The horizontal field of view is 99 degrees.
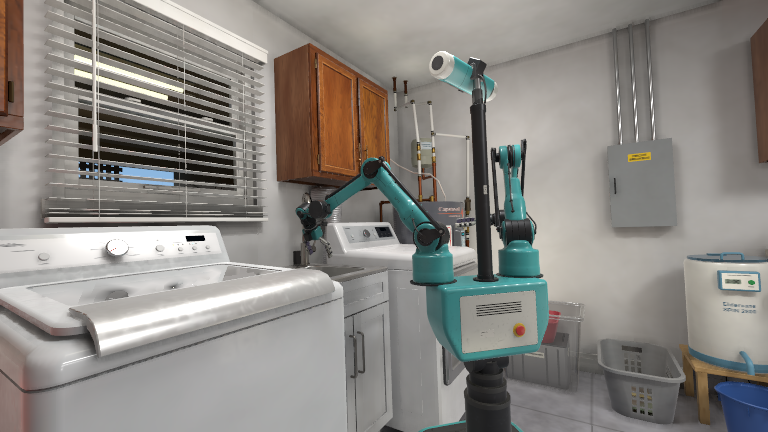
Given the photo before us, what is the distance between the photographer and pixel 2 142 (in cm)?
101.3

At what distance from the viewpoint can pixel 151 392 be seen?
0.568 metres

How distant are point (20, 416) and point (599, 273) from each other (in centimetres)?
282.3

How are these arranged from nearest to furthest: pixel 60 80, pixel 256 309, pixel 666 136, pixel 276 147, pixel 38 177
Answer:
pixel 256 309, pixel 38 177, pixel 60 80, pixel 276 147, pixel 666 136

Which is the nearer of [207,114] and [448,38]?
[207,114]

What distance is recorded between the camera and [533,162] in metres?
2.625

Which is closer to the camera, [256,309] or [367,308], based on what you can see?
[256,309]

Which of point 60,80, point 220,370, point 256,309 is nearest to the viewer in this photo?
point 220,370

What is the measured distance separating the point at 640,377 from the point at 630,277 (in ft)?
2.476

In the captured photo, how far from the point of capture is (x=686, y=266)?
191.4cm

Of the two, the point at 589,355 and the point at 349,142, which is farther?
the point at 589,355

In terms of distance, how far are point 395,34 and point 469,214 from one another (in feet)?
5.045

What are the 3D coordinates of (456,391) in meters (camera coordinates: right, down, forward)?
(0.398, 0.963, 1.816)

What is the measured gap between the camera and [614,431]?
172.8 centimetres

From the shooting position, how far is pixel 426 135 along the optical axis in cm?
312.6

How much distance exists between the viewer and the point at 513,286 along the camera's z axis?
44.54 inches

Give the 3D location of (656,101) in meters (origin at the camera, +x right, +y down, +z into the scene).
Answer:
(1.829, -0.768, 2.221)

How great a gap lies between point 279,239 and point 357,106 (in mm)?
1011

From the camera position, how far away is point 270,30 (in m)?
2.014

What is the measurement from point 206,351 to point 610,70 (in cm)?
291.1

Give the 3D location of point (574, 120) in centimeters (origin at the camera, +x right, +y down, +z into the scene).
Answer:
(142.5, -71.5, 247.6)

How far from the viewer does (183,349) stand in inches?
24.18

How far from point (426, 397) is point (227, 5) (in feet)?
7.569
